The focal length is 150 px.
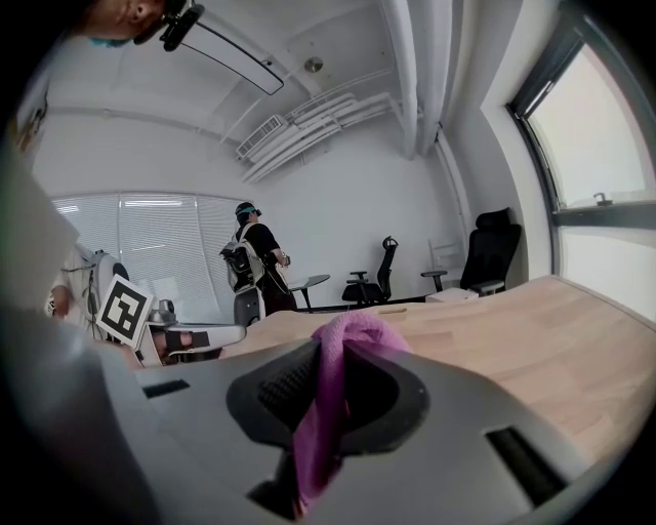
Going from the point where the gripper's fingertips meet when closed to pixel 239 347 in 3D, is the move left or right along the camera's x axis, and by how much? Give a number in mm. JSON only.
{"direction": "left", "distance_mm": 358}

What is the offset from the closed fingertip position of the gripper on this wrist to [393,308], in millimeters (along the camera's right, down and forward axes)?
(245, 121, 459)

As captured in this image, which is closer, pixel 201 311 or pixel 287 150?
pixel 201 311

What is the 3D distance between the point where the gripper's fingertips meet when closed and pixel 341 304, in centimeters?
240.8

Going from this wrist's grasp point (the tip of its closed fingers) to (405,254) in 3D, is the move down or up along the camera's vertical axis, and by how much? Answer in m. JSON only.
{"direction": "up", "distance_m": 0.164}

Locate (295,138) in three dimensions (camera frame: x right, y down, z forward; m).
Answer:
(-0.514, -1.784, 1.844)

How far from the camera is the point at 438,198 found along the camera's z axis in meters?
1.647

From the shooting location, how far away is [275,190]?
2.705 m

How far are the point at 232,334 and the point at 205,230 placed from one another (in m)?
2.428

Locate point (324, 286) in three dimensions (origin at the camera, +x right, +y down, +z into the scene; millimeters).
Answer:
(-117, 385, 2514)

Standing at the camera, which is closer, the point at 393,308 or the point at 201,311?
the point at 393,308

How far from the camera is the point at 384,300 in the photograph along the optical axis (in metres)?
1.805

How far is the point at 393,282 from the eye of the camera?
81.12 inches

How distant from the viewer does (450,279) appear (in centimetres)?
148.9

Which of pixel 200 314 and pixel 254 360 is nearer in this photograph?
pixel 254 360

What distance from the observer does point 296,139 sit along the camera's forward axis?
73.67 inches

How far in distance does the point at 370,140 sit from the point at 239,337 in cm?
264.0

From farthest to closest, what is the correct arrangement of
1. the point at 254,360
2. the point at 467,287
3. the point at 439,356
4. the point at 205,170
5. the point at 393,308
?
the point at 205,170
the point at 467,287
the point at 393,308
the point at 439,356
the point at 254,360

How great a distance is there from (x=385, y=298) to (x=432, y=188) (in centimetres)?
152.4

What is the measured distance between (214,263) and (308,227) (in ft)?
5.025

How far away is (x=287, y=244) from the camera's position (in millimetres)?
2730

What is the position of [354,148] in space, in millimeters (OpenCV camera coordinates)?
(340, -1733, 2008)

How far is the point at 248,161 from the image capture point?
8.101 feet

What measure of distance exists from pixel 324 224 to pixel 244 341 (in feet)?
6.771

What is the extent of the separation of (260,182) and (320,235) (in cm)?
173.7

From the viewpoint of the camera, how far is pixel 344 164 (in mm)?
2108

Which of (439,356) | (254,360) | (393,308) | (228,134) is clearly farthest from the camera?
(228,134)
